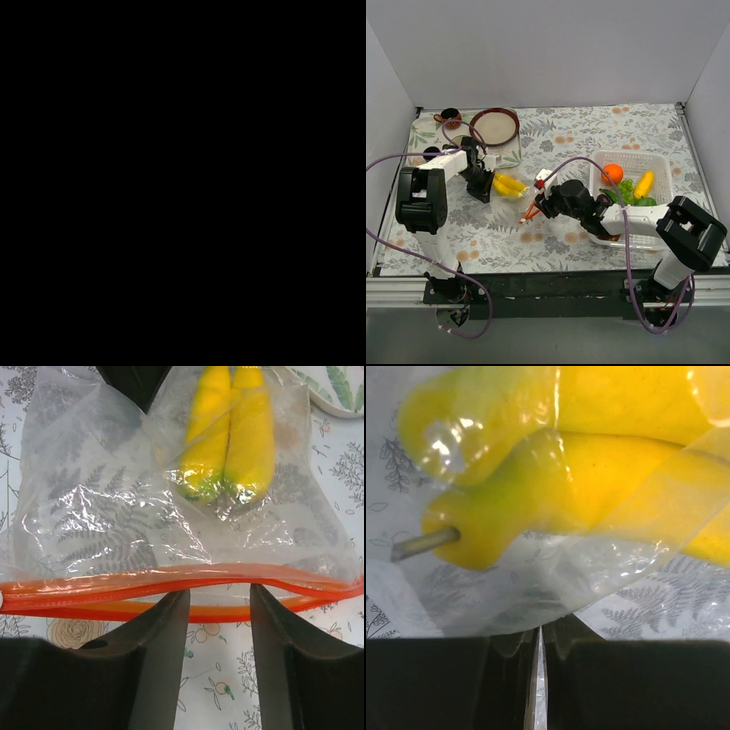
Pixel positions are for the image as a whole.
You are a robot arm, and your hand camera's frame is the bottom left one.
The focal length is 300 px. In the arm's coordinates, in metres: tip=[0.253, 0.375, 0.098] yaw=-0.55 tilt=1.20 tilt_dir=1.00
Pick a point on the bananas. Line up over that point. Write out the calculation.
Bananas: pixel (233, 438)
Where the gripper would land: (215, 610)
Error right in the picture ≈ 0.014 m
Error up in the picture ≈ 0.134 m
Picture right, in the arm's axes = (cos(yaw), sin(yaw)) = (cos(-0.55), sin(-0.55)) = (0.853, -0.523)
Picture up, in the arm's axes = (-sin(yaw), cos(yaw)) = (0.523, 0.853)
Move = error right × picture right + error up × picture up = 0.014 × (0.853, -0.523) + 0.134 × (0.523, 0.853) = (0.082, 0.107) m
Target = tip + move = (0.253, 0.375) + (0.082, 0.107) = (0.335, 0.482) m
Distance to move = √(0.082² + 0.107²) = 0.135 m
Lined up before moving (within 0.02 m)? 0.135 ≥ 0.02, so no
